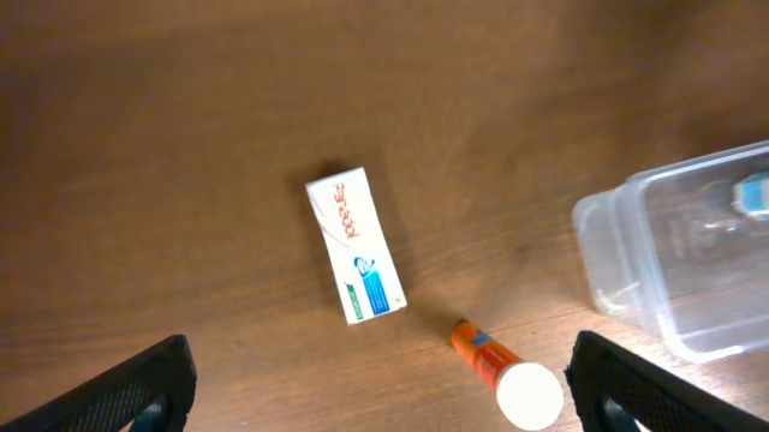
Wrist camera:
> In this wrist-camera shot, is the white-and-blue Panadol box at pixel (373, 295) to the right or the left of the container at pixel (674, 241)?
left
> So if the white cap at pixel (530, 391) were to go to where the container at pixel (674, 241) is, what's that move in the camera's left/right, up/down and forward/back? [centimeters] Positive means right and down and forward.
(19.0, -7.3, 14.8)
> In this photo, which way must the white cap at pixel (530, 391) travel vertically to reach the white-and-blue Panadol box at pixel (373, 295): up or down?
up
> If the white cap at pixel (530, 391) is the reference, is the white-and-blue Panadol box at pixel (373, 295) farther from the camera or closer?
farther
